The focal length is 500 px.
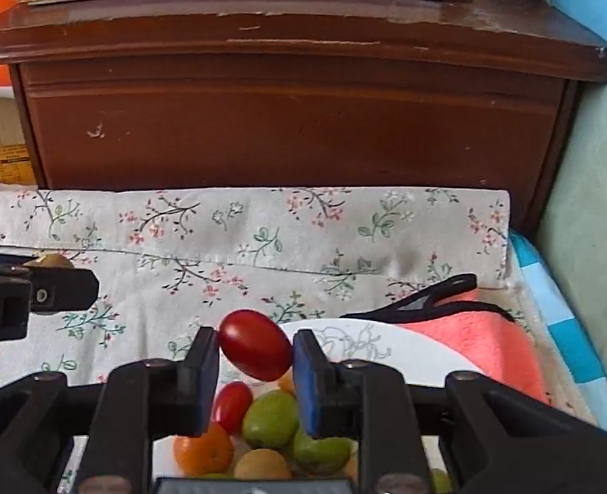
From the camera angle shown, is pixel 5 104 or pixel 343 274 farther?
pixel 5 104

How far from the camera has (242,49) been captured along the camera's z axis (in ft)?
1.026

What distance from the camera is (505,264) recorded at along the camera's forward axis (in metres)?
0.384

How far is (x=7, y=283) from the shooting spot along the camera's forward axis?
0.133m

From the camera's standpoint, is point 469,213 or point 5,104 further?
point 5,104

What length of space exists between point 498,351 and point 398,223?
14.1 centimetres

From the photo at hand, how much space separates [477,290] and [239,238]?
183 mm

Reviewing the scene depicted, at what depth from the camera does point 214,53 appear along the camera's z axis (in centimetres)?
32.9

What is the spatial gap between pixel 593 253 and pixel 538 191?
84mm

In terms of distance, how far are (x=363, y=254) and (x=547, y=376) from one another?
0.162m

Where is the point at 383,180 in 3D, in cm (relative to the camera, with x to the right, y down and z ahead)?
(6.4, -5.2, 39.5)

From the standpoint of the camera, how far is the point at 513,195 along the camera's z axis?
16.12 inches

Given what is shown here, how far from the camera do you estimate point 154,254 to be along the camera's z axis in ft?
1.227

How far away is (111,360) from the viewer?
11.51 inches

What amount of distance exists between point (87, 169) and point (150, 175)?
5.5 centimetres

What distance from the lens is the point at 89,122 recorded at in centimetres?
36.2

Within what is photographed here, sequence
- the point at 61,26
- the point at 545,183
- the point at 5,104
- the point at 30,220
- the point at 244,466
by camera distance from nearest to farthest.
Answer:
the point at 244,466, the point at 61,26, the point at 30,220, the point at 545,183, the point at 5,104

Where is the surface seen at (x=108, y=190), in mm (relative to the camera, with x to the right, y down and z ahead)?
(-163, -47, 400)

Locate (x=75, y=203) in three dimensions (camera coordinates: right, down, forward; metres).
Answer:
(-0.180, -0.034, 0.370)

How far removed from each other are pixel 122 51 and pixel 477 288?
31.1cm

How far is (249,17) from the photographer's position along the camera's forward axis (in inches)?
11.74

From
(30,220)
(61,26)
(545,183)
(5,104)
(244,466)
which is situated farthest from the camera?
(5,104)

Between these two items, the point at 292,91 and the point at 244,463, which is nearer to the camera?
the point at 244,463
